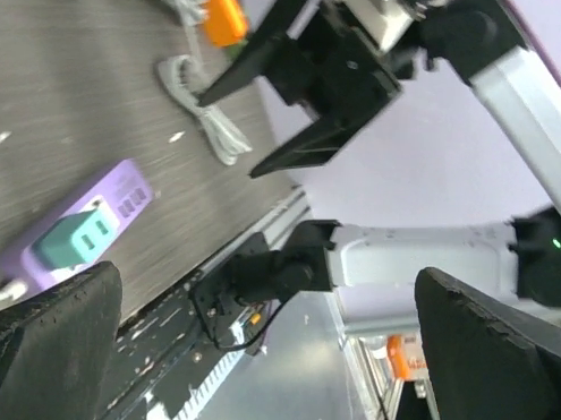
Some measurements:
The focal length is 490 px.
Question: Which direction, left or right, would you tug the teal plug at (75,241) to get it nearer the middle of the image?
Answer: right

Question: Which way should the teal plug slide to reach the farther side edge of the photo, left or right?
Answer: right

